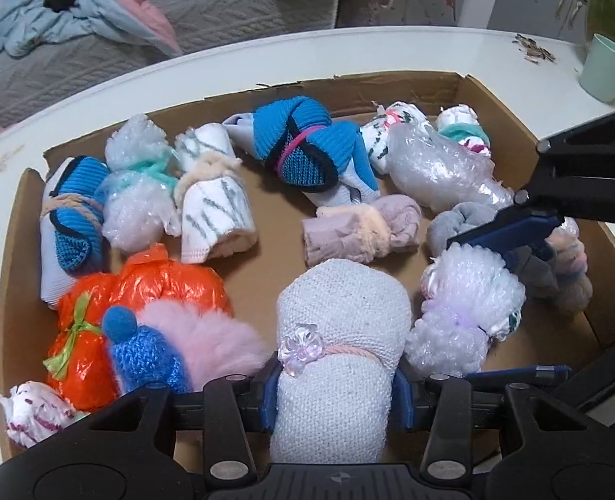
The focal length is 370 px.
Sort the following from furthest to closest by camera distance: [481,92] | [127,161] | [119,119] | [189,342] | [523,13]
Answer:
[523,13] → [119,119] → [481,92] → [127,161] → [189,342]

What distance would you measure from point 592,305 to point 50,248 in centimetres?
30.4

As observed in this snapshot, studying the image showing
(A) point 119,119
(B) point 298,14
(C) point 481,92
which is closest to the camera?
(C) point 481,92

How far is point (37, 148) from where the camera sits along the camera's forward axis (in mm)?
264

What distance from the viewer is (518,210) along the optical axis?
5.10 inches

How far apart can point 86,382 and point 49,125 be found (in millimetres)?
289

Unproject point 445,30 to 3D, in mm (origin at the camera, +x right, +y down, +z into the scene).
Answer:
(175, -297, 404)

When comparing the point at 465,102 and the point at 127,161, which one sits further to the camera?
the point at 465,102

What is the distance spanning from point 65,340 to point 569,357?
0.850 feet

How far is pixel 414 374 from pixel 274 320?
0.077 metres

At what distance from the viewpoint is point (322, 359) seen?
4.51 inches

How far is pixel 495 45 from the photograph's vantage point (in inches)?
15.61

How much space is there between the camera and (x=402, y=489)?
0.163 ft

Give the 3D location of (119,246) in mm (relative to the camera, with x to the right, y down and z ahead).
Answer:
(-97, -3, 173)

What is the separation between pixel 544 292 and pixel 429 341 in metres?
0.088

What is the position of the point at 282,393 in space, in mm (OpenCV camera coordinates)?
(-9, 46, 112)

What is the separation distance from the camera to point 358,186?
0.189 metres

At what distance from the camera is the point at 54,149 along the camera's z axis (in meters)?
0.189

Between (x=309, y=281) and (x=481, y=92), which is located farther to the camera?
(x=481, y=92)

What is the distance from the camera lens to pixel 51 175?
197 mm

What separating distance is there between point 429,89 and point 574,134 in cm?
15.0

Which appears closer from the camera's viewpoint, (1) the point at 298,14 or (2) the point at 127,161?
(2) the point at 127,161

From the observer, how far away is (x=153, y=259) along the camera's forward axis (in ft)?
0.519
